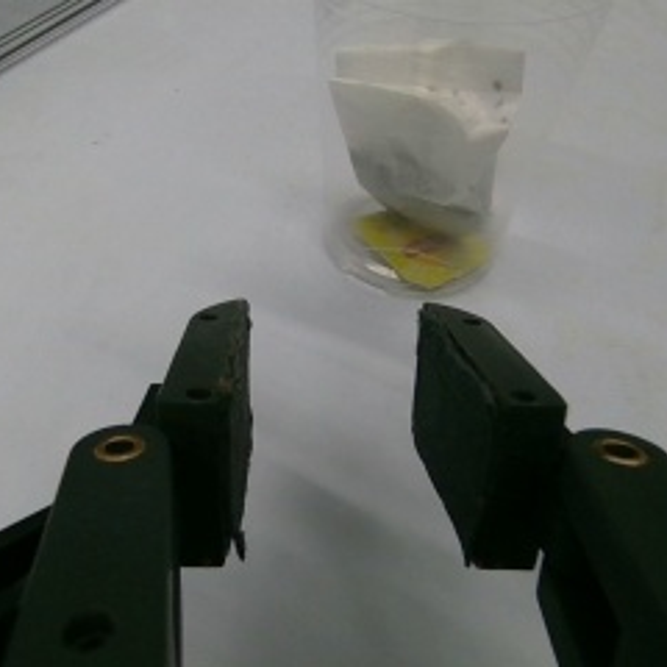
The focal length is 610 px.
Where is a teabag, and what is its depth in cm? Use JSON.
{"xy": [426, 95], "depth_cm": 12.5}
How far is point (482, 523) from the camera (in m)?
0.08
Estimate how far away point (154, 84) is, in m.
0.24
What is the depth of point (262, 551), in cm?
12.0
